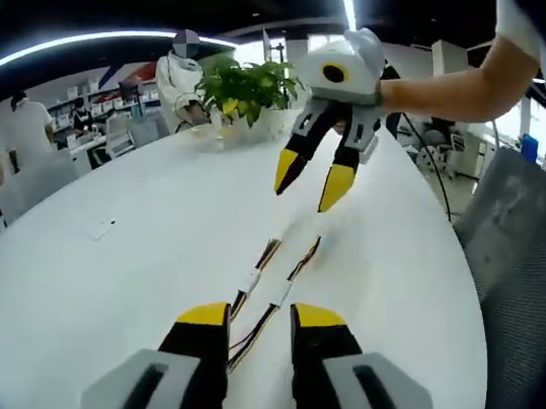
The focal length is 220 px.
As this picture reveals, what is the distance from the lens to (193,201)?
1.252ft

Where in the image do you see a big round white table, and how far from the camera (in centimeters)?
(93,288), 19.2 centimeters

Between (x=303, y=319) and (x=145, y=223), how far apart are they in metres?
0.334

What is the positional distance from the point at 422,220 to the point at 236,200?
330 millimetres

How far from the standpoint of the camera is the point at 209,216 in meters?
0.337

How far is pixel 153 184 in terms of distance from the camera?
47.3cm

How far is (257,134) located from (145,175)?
393mm

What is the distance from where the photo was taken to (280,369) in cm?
13.5

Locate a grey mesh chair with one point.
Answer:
(529, 288)

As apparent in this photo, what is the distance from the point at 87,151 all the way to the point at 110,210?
2.859m

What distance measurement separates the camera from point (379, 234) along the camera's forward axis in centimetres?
27.6

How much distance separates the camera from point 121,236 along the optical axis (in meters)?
0.291

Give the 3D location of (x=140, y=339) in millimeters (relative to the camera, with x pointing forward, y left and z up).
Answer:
(147, 127, -132)

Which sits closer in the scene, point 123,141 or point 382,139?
point 382,139

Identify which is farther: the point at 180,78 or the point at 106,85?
the point at 106,85

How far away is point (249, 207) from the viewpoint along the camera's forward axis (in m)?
0.355

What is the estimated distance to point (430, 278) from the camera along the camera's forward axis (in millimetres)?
195

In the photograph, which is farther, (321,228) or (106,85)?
(106,85)

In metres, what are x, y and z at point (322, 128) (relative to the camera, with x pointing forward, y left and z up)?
(0.230, -0.057, 0.087)
